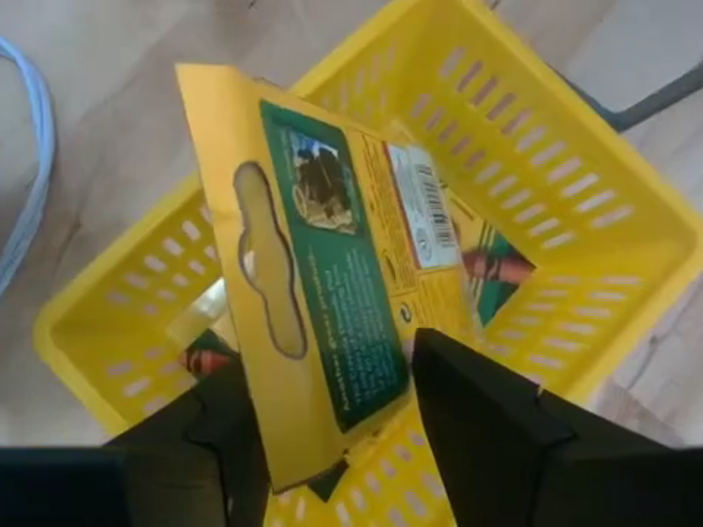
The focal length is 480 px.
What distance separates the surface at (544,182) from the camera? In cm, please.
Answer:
It's 16.0 centimeters away.
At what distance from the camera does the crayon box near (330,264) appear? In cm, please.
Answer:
8.8 centimeters.
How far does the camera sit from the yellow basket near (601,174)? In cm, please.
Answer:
14.5 centimeters or so.
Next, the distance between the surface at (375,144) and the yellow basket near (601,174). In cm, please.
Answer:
Around 7.0 centimeters, point to point.
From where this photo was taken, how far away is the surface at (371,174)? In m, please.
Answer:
It's roughly 0.117 meters from the lens.
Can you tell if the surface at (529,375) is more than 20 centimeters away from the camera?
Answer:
No
